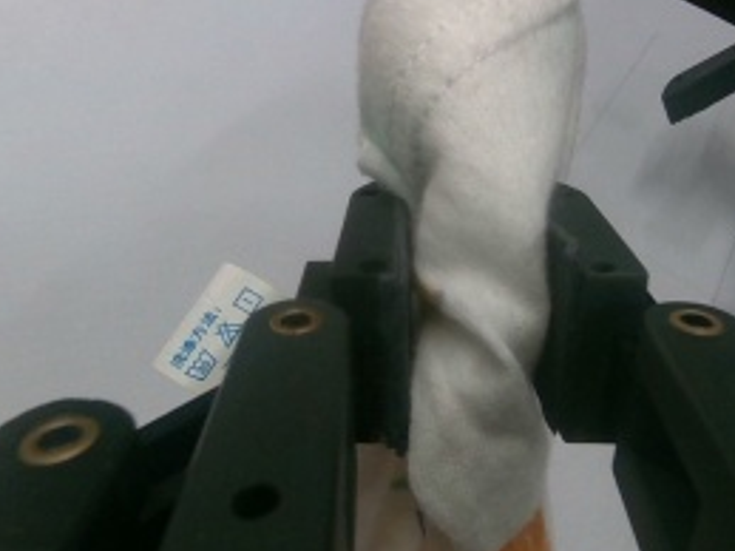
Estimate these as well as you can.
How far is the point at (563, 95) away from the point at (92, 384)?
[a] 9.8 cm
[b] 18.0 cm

[b] 18.0 cm

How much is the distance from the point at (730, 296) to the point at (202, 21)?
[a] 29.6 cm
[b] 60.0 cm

[a] 29.6 cm

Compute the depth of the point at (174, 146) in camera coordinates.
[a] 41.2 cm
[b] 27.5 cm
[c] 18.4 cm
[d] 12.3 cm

[b] 27.5 cm

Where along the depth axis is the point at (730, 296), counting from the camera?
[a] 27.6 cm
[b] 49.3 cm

[a] 27.6 cm

